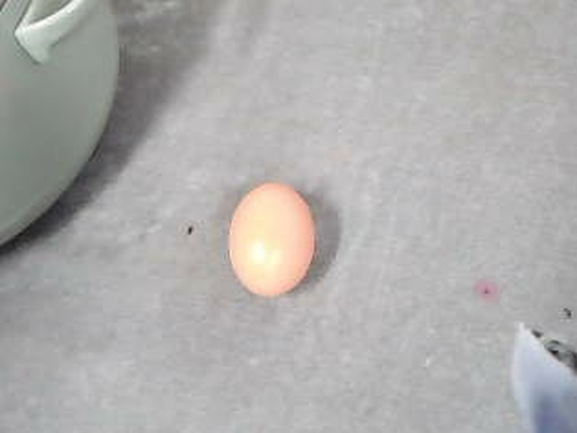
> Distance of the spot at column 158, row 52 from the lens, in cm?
Roughly 50.8 cm.
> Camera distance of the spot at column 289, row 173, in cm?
The spot at column 289, row 173 sits about 45.2 cm away.
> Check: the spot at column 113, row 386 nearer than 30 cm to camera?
No.
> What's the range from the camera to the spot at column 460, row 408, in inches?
The camera is 14.9 in from the spot at column 460, row 408.
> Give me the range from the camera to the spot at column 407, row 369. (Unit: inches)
Close to 15.4 in.
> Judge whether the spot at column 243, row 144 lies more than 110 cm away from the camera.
No.
